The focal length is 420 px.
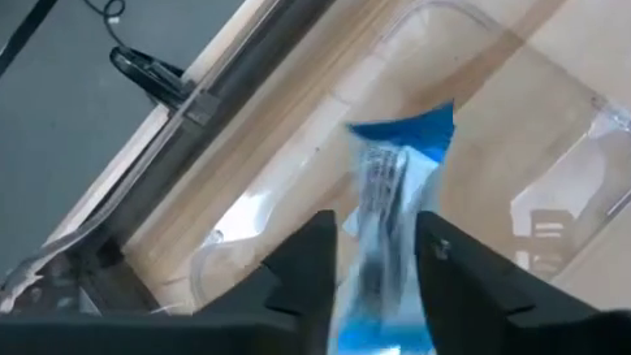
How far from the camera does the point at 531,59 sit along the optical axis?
0.200 metres

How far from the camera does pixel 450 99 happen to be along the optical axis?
0.213 metres

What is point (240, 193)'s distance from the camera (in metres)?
0.252

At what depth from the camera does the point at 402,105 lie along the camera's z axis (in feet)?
0.725

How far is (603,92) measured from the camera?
7.44 inches

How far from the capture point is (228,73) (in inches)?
9.33

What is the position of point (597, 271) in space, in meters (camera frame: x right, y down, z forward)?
(0.131, 0.044, 0.188)

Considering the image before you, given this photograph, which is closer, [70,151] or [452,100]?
[452,100]

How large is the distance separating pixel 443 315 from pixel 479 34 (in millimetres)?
171

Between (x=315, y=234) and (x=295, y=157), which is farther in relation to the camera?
(x=295, y=157)

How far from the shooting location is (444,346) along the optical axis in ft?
0.277

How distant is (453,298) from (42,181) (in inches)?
68.91

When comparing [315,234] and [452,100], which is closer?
[315,234]

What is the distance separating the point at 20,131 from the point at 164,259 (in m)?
1.640

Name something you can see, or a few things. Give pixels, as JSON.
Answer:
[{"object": "clear tray", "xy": [574, 156]}]

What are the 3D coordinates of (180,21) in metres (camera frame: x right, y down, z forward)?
(-0.428, -0.496, 1.342)

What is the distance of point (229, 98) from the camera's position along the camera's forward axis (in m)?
0.246
